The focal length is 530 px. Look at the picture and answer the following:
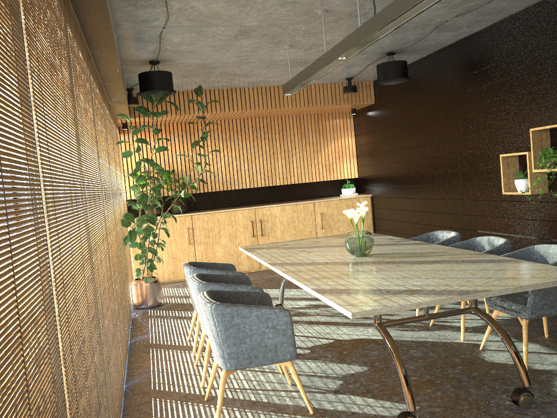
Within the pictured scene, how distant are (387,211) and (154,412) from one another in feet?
22.9

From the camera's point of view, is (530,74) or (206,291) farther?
(530,74)

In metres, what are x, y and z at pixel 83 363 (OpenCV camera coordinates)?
(-0.92, 0.73, 2.48)

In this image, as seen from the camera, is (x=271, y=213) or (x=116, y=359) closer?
(x=116, y=359)

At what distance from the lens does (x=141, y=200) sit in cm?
726

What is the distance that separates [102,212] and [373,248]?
113 inches

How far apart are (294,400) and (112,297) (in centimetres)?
176

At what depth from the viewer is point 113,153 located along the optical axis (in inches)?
286

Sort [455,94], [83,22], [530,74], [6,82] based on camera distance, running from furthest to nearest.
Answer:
[455,94] > [530,74] > [83,22] > [6,82]

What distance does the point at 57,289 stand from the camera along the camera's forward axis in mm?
2009

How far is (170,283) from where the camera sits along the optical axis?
9.90 metres

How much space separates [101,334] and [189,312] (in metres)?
4.22

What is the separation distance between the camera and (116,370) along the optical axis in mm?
4200

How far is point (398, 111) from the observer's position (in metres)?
9.46

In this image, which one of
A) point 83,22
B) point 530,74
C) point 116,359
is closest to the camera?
point 83,22

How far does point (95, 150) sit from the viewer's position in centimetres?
433

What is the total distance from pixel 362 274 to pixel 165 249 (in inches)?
247

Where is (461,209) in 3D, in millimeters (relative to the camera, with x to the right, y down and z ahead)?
(2712, 13, 7907)

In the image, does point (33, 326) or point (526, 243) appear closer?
point (33, 326)

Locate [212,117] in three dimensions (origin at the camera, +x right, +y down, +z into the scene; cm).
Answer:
(-127, -177, 1025)

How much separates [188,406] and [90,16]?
3.10m

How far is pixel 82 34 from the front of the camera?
165 inches

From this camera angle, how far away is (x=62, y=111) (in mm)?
2665
